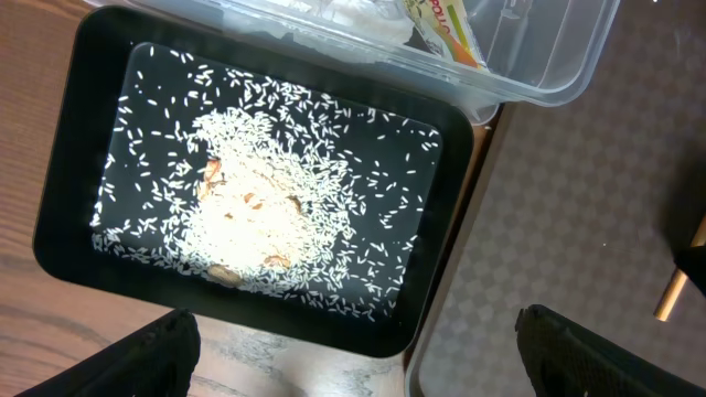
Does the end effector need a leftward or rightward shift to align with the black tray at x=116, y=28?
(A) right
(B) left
B
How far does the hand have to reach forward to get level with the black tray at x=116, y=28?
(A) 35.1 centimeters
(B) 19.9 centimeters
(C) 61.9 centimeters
B
